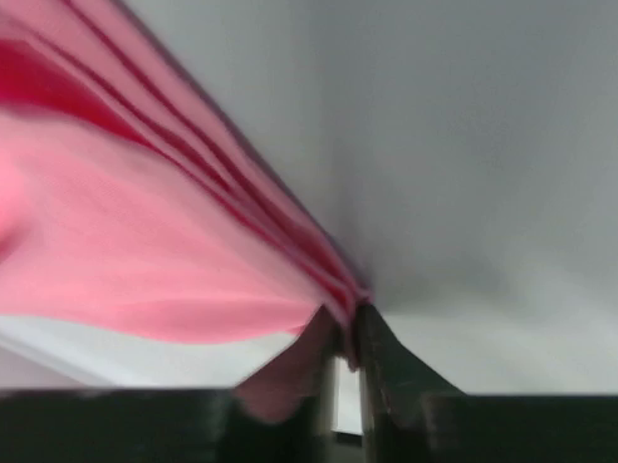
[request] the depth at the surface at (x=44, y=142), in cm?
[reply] 12.6
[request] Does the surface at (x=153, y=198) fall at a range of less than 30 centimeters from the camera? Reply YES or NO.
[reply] YES
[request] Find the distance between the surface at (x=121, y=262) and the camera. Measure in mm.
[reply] 172
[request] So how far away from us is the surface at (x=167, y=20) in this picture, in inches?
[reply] 3.4
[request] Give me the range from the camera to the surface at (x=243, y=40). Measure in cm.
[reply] 8.5
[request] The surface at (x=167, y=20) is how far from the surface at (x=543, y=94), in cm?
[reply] 6.3
